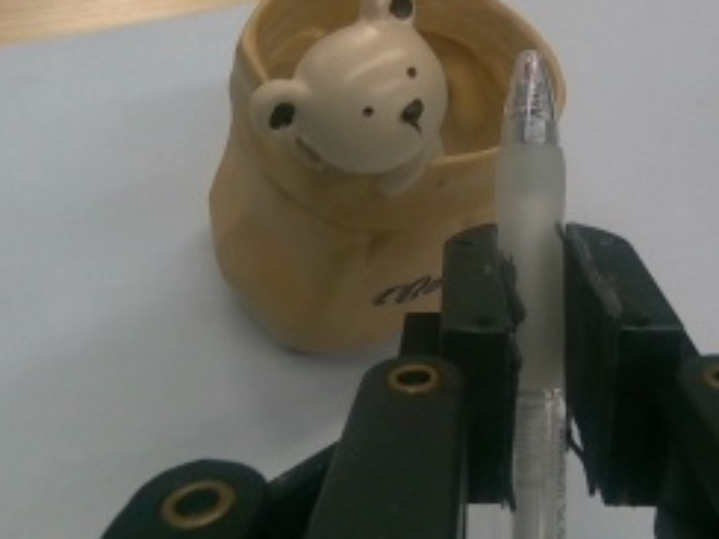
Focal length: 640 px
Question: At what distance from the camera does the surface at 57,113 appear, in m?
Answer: 0.227 metres.

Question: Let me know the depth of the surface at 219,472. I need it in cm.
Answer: 6.6 centimetres.

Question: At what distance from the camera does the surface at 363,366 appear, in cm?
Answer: 19.0 centimetres.

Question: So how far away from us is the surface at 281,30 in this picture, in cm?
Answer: 15.6 centimetres.

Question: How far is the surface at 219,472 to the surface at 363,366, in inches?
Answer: 4.9 inches.

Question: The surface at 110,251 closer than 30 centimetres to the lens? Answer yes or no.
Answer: Yes.

